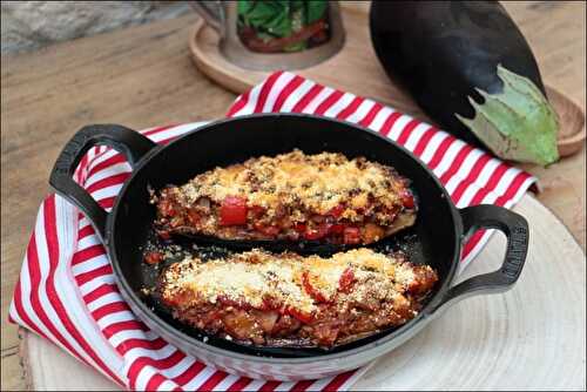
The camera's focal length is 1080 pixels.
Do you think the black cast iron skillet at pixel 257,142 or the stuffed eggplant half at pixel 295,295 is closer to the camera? the stuffed eggplant half
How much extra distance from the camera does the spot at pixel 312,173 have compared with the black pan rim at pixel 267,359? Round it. 13 cm
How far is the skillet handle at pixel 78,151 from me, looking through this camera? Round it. 66 cm
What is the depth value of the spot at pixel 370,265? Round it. 65 cm
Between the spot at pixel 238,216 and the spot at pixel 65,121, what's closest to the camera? the spot at pixel 238,216
